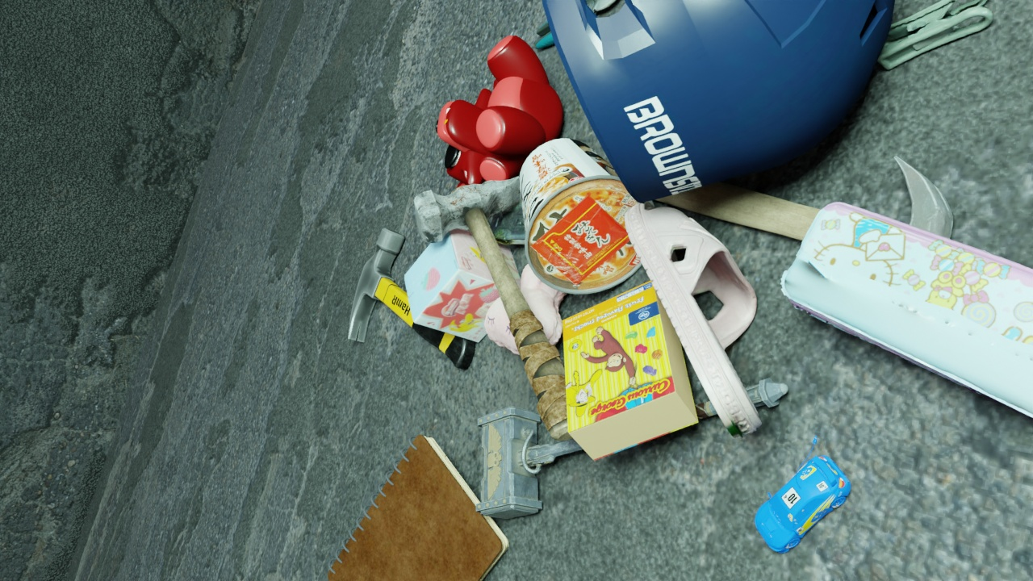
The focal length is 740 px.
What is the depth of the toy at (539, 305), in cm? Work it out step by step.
Edges: (559, 290), (512, 352)
Physical size ≈ 8.1 cm
Size in pixels = √((559 − 512)² + (352 − 290)²) = 78 px
Distance from the camera = focal length × physical size / size in pixels = 740 × 8.1 / 78 = 76.8 cm
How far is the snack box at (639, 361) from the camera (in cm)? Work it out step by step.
Edges: (594, 305), (644, 442)
Physical size ≈ 11.9 cm
Size in pixels = √((644 − 594)² + (442 − 305)²) = 146 px
Distance from the camera = focal length × physical size / size in pixels = 740 × 11.9 / 146 = 60.3 cm
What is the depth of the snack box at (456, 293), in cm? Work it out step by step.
Edges: (461, 230), (461, 337)
Physical size ≈ 12.2 cm
Size in pixels = 337 − 230 = 107 px
Distance from the camera = focal length × physical size / size in pixels = 740 × 12.2 / 107 = 84.4 cm
